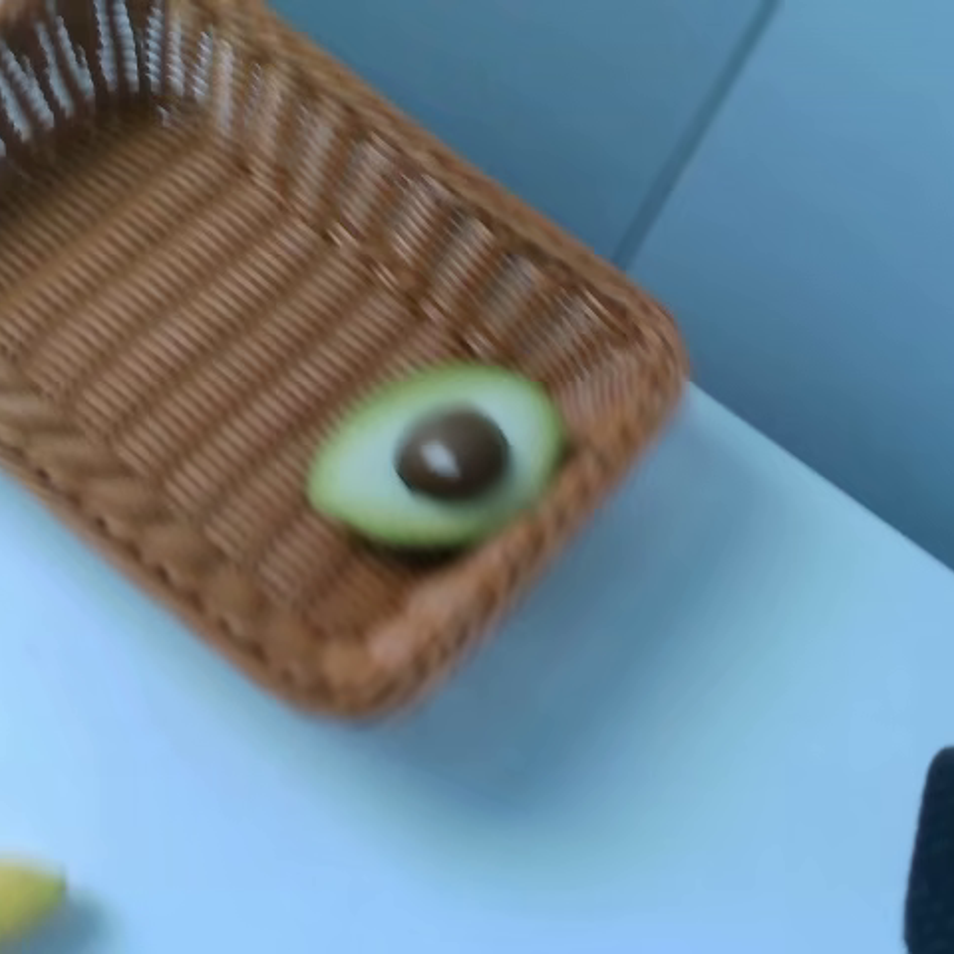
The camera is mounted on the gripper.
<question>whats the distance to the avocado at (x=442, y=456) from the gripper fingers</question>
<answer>Around 286 millimeters to the avocado at (x=442, y=456).</answer>
